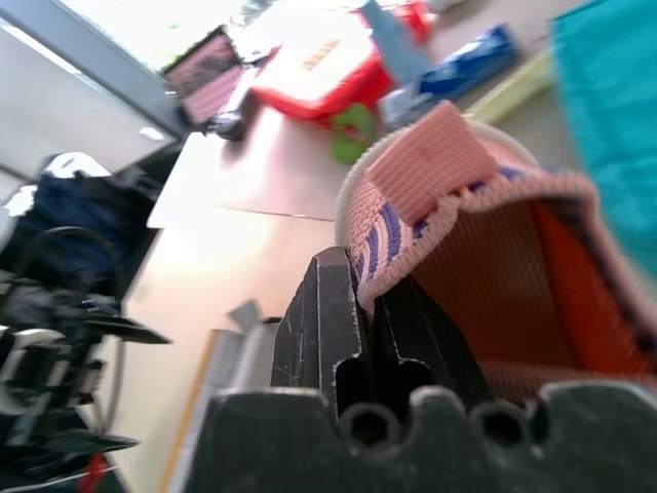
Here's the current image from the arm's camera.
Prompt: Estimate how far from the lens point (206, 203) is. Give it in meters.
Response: 0.674

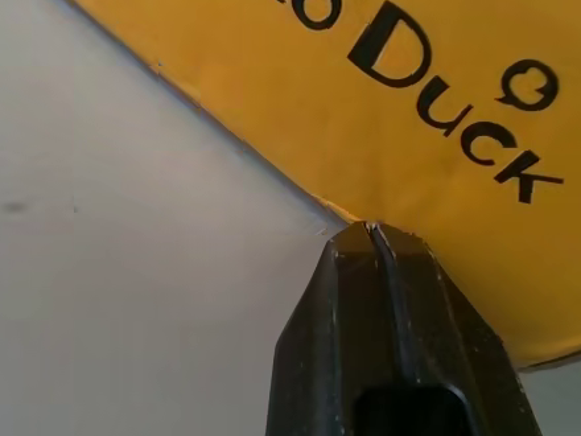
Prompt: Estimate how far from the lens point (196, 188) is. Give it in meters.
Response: 0.108

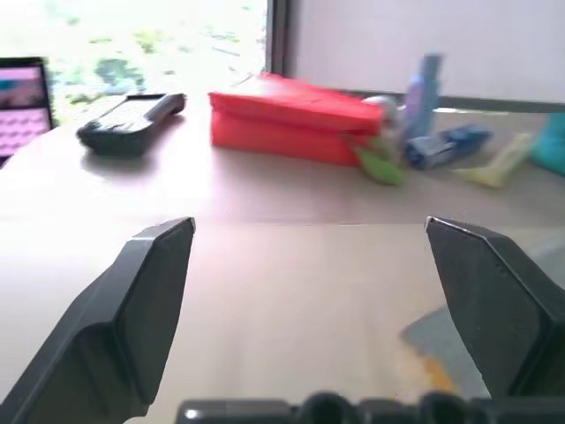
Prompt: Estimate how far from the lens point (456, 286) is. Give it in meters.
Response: 0.088

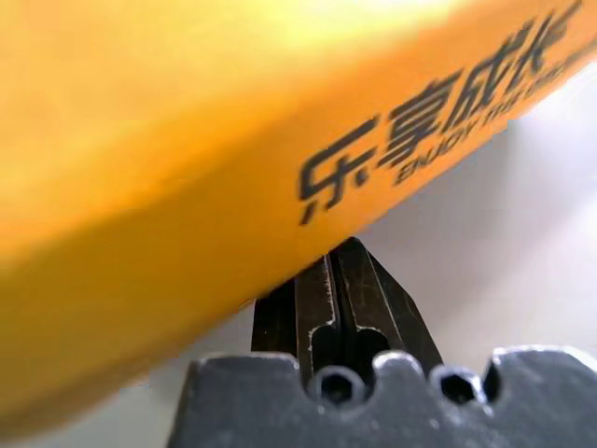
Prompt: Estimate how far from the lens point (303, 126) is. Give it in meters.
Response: 0.050

